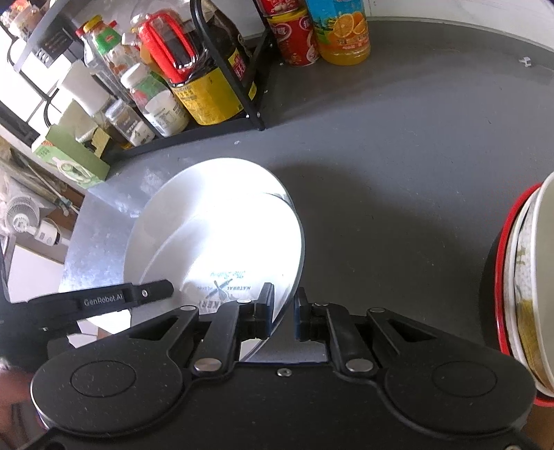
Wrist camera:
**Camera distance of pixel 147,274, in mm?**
229

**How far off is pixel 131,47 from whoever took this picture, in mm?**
239

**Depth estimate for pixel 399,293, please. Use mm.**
214

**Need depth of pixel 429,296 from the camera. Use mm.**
204

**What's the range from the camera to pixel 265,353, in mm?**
230

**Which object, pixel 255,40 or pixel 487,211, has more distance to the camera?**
pixel 255,40

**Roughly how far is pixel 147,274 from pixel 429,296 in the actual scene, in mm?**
272

